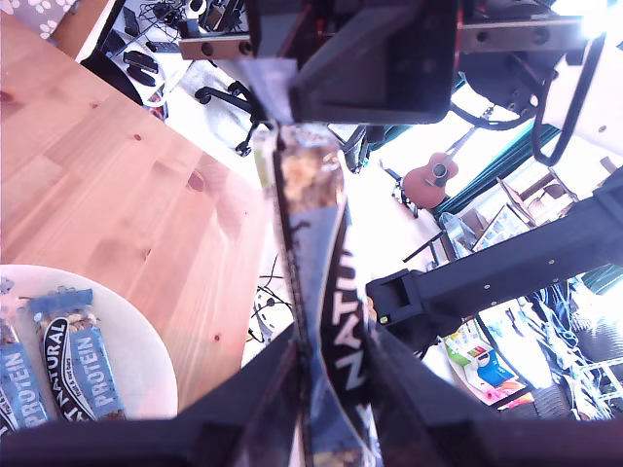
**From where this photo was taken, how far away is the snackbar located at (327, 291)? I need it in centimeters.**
11.2 cm.

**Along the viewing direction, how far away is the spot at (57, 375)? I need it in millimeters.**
306 mm.

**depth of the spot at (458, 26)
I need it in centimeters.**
16.1 cm.

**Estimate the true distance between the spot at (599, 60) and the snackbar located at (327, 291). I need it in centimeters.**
24.9 cm.

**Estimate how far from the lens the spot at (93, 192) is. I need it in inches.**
18.6 in.

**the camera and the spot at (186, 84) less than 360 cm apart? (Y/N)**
Y.

